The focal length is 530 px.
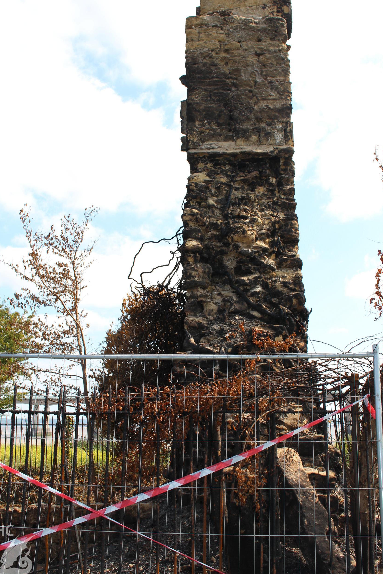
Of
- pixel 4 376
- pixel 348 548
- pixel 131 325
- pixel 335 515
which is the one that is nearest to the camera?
pixel 348 548

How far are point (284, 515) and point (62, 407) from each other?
168 cm

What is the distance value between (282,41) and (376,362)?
4.50m

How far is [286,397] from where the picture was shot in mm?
3496

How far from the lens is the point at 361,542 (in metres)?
3.42

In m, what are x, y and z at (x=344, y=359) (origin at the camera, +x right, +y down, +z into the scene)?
(1.06, 0.50, 3.64)

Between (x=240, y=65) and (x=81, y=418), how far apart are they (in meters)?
4.43

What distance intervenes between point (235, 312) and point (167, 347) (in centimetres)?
141

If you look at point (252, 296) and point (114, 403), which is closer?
point (114, 403)

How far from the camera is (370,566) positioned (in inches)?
141

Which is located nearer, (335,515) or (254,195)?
(335,515)

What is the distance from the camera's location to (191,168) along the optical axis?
6.03 meters

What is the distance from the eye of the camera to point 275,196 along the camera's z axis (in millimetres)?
5949

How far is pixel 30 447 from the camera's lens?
4051 millimetres

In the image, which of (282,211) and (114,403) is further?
(282,211)

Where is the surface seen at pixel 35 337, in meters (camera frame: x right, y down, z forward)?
(-2.90, 0.94, 9.84)

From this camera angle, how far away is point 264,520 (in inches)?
159

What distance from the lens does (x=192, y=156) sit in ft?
19.7

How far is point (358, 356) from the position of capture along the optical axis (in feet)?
11.2

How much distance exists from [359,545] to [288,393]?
1.24 meters

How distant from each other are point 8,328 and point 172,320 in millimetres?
7575

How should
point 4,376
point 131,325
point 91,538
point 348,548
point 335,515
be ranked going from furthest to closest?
1. point 4,376
2. point 131,325
3. point 91,538
4. point 335,515
5. point 348,548

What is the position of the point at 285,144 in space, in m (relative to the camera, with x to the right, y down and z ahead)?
(1.07, -1.62, 5.97)
